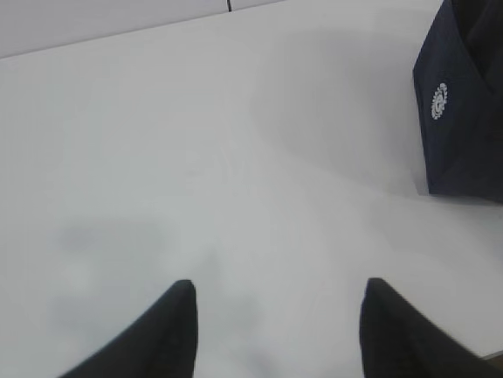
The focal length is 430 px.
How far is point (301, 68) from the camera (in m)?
0.60
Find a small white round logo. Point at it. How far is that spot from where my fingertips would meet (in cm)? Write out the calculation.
Where the fingertips would meet: at (277, 309), depth ≈ 12.0 cm
Small white round logo: at (439, 101), depth ≈ 43.2 cm
Ahead = object depth - fingertip depth = 43.2 - 12.0 = 31.2 cm
Right of the fingertips ≈ 16.8 cm
Down from the fingertips ≈ -12.6 cm
Distance = √(ahead² + right² + down²) = √(31.2² + 16.8² + (-12.6)²) = 37.6 cm
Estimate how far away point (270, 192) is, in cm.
47.2
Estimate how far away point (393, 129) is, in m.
0.52
